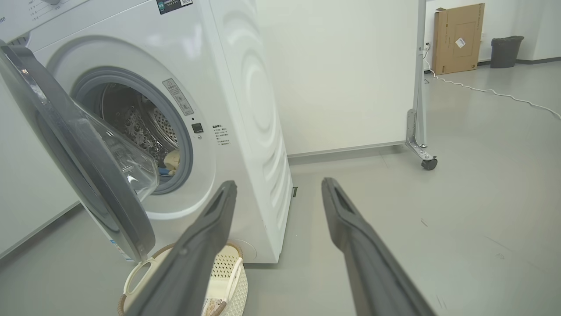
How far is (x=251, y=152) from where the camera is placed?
50.4 centimetres

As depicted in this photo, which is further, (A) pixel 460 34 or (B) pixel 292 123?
(A) pixel 460 34

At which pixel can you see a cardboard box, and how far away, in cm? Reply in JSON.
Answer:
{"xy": [456, 37], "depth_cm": 234.3}

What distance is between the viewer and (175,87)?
0.432 meters

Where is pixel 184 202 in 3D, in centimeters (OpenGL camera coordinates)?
(-25.5, -12.6, -58.4)

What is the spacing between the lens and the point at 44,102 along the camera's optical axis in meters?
0.222

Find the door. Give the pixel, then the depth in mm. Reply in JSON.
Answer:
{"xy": [79, 154], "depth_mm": 240}

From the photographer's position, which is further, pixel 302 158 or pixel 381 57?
pixel 302 158

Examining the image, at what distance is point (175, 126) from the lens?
1.553 feet

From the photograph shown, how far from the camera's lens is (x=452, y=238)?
24.15 inches

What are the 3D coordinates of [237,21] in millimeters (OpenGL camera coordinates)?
(-95, 312, -494)

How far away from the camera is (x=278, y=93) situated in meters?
1.015

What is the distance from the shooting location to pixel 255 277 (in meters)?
0.628

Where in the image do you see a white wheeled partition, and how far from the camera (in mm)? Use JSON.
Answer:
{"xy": [420, 149], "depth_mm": 994}

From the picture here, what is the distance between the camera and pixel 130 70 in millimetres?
429

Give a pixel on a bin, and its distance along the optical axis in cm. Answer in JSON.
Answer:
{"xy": [506, 50], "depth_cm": 238.4}

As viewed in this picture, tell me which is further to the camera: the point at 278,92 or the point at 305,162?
the point at 305,162

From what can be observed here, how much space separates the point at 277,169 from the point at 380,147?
759mm

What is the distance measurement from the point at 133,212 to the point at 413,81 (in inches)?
44.13

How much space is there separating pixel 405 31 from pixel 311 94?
45.3cm

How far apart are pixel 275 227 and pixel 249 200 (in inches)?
6.30

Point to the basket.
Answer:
(228, 276)
